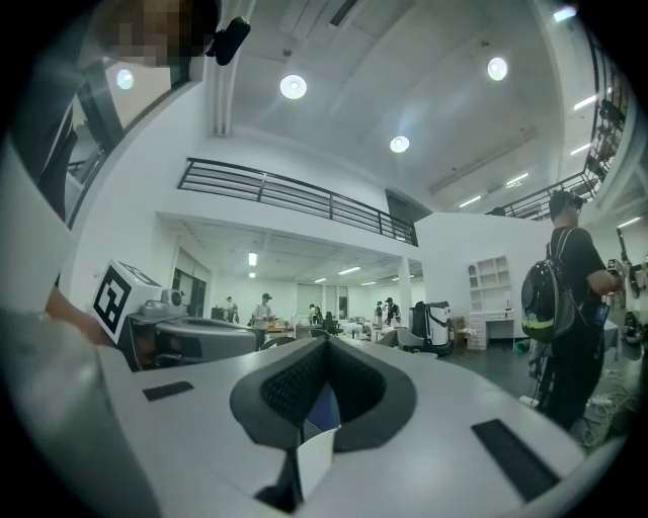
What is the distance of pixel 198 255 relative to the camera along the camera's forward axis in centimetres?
452.5

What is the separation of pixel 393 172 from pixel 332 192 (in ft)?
12.787

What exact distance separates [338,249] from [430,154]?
18.414 ft

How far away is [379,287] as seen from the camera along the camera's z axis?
8905 mm

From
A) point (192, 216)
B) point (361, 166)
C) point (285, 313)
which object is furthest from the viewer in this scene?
point (285, 313)

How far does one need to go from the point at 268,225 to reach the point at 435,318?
164.90 inches

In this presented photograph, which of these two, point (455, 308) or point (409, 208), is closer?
point (455, 308)

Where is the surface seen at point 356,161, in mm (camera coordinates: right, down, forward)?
(1142, -3665, 5026)

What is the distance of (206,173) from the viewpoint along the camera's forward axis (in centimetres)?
270.6

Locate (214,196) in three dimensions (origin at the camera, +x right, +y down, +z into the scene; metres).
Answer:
(-2.205, -1.253, 2.493)

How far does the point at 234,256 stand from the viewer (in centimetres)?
485.6

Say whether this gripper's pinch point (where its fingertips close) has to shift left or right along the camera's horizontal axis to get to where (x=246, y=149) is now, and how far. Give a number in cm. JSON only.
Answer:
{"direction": "left", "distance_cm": 216.6}

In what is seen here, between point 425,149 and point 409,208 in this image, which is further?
point 409,208

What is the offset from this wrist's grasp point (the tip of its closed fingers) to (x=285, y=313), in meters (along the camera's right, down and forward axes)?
(-2.120, 2.701, 7.444)

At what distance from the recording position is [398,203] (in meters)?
7.360

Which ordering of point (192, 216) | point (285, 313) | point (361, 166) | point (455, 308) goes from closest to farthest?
point (192, 216) < point (455, 308) < point (361, 166) < point (285, 313)

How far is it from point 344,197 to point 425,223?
3216 millimetres

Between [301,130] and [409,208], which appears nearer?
[301,130]

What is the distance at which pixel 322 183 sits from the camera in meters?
4.150

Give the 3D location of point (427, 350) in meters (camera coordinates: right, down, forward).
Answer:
(1.726, 1.537, 2.089)

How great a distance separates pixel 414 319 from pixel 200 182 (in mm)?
5689

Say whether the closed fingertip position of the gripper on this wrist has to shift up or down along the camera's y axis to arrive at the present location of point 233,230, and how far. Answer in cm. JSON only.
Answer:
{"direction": "up", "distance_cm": 76.3}

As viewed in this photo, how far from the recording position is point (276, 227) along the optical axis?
2903 mm

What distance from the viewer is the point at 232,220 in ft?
8.488

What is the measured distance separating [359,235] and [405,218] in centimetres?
518.6

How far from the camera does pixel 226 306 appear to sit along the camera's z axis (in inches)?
252.44

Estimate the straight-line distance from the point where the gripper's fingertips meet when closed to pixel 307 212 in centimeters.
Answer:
339.6
